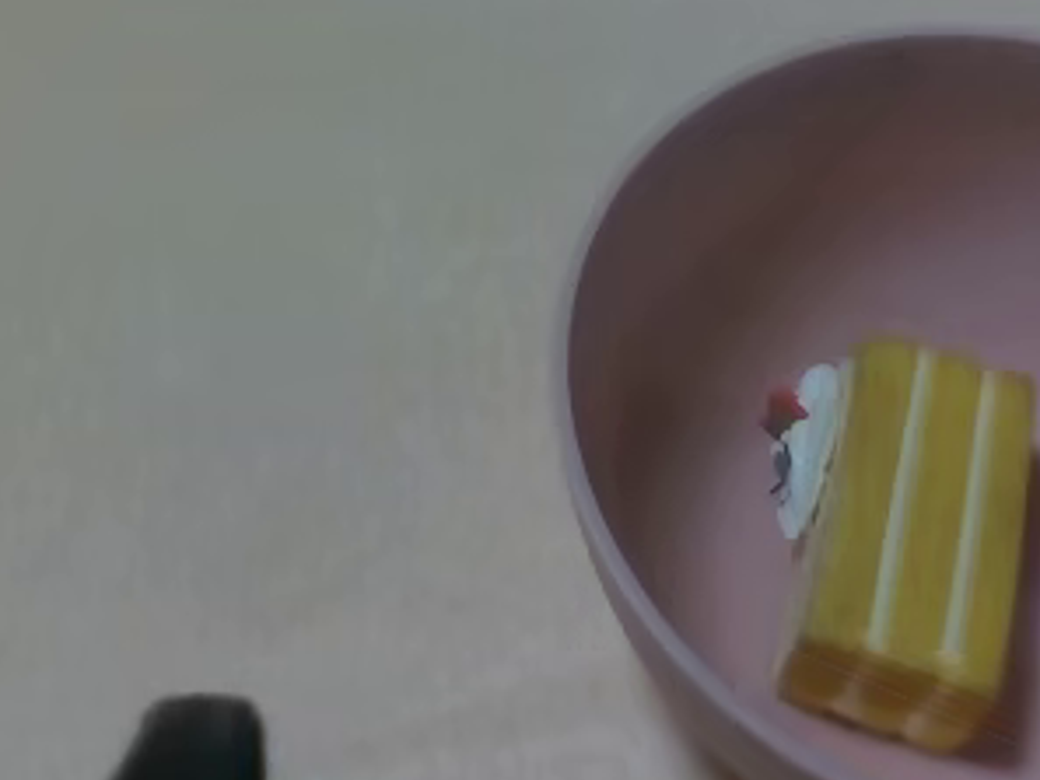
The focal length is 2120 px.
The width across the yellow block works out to 4 cm.
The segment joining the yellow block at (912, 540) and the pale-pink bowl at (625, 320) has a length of 6 cm.
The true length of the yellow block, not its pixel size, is 7 cm.
